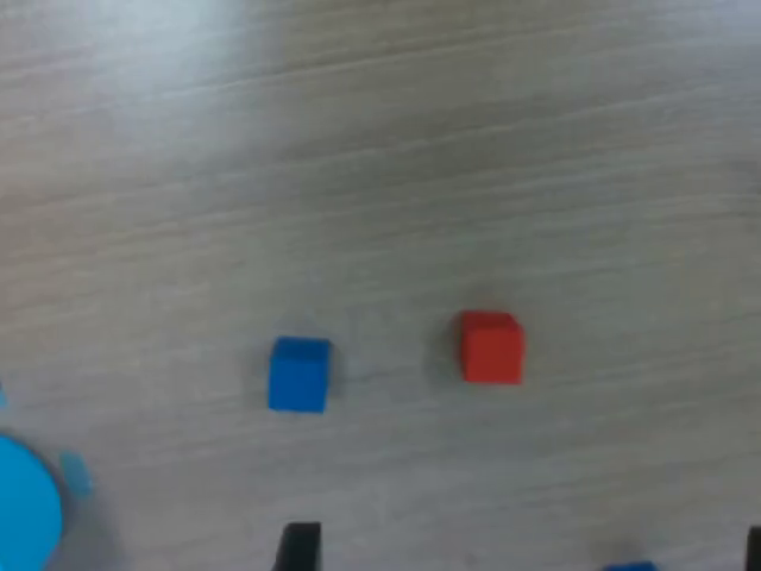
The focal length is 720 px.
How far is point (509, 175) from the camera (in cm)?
32.7
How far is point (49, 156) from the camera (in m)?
0.321
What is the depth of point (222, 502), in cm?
36.6
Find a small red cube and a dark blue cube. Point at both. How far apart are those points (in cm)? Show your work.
Small red cube: at (492, 347), depth ≈ 31.9 cm
Dark blue cube: at (300, 362), depth ≈ 32.0 cm
Gap in the image plane ≈ 8.5 cm
Depth gap = 32.0 - 31.9 = 0.1 cm
Total distance = √(gap in the image plane² + depth gap²) = √(8.5² + 0.1²) = 8.5 cm
